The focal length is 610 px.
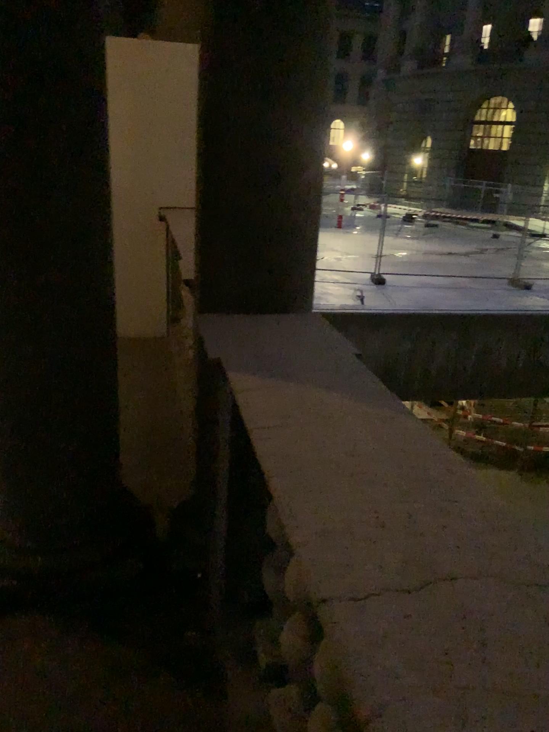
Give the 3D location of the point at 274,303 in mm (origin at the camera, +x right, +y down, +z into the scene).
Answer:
(4, -175, 1935)

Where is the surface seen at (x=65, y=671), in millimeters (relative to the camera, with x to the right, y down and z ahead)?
(-606, 916, 1770)

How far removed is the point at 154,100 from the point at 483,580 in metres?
4.21

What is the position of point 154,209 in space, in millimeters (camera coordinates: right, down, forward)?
(-869, -1090, 4430)

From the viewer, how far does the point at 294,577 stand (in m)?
1.21

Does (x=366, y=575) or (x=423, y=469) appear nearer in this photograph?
(x=366, y=575)

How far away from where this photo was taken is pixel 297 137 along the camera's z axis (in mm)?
1782

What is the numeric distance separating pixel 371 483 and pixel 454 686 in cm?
37

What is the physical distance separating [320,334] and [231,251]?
0.42 m

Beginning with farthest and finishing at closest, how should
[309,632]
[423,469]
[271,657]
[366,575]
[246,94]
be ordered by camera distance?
[246,94], [271,657], [309,632], [423,469], [366,575]

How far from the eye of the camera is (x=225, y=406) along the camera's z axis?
1913mm

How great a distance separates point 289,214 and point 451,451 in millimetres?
1014

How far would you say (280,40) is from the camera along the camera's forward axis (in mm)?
1683

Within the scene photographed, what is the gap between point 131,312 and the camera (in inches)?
182

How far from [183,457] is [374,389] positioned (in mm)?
1840

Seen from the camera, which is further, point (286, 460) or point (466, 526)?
point (286, 460)

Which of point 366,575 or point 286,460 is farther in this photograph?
point 286,460

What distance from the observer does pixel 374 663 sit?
61 cm

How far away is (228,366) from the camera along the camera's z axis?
139 cm

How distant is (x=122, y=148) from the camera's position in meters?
4.31

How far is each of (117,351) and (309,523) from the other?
3.71 meters

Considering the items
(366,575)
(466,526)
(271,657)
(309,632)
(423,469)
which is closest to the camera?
(366,575)

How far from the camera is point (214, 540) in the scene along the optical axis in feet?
6.80
